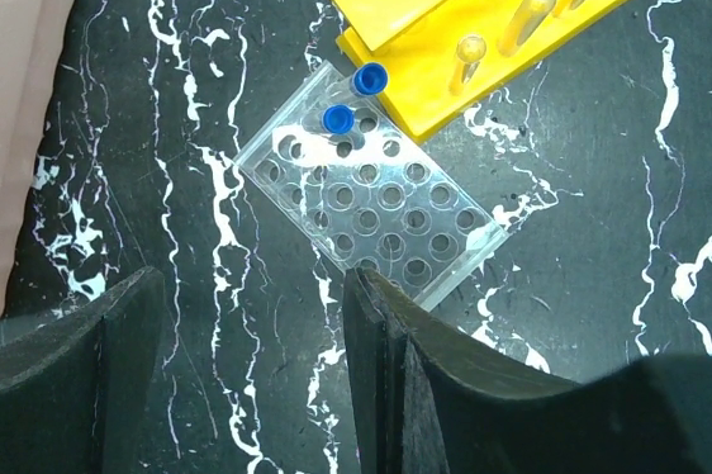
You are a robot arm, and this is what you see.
Prompt: What distance lies between the yellow tube @ (x=540, y=0) and the tips of the gripper?
Response: 167 millimetres away.

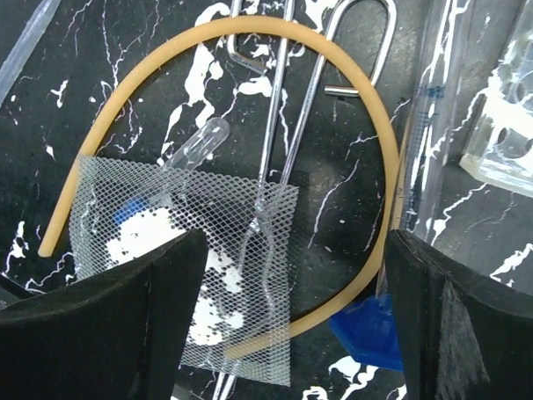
Prompt: What distance lies between the yellow rubber tube and the tips of the gripper?
Response: 99 millimetres away.

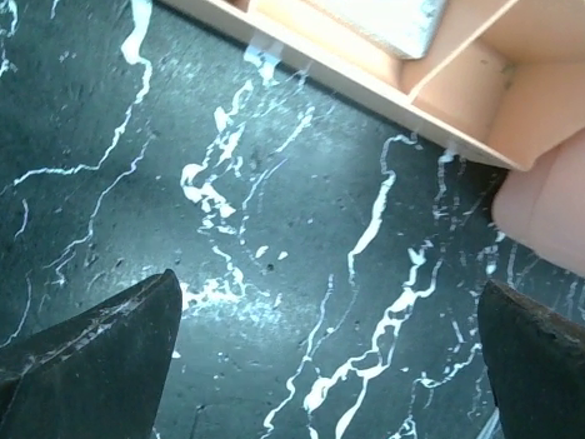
Prompt: What distance lies between the peach file holder @ (x=543, y=56) and the tips of the gripper?
Response: 204 millimetres away.

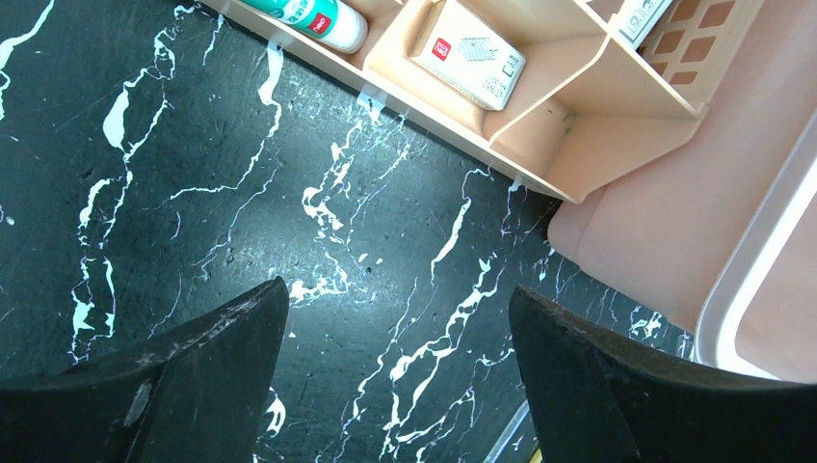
Prompt: What distance lies between the peach file holder @ (x=596, y=116) and the tips of the gripper?
Response: 207 millimetres away.

